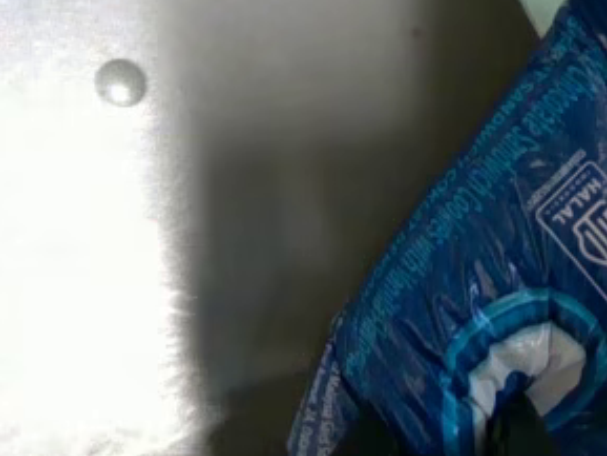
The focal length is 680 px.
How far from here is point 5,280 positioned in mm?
120

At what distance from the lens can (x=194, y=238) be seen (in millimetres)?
117

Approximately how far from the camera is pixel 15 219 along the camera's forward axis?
11.8 centimetres

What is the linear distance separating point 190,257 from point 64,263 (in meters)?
0.020

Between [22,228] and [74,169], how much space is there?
13mm

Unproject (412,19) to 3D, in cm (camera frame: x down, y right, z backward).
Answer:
(-3.4, 1.8, -10.8)

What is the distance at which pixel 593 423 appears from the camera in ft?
0.271

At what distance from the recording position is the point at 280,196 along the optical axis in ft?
0.379

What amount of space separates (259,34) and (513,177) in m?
0.051

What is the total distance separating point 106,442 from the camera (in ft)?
0.413

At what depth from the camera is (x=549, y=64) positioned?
0.260 ft

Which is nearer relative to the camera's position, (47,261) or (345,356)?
(345,356)

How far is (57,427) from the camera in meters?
0.126

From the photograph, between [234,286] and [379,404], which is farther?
[234,286]

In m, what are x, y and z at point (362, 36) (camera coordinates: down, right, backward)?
(-0.031, 0.010, -0.109)

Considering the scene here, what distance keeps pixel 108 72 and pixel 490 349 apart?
7.1 cm

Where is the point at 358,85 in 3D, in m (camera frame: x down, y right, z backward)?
(-0.023, 0.009, -0.111)

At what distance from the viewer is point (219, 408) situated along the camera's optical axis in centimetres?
12.4
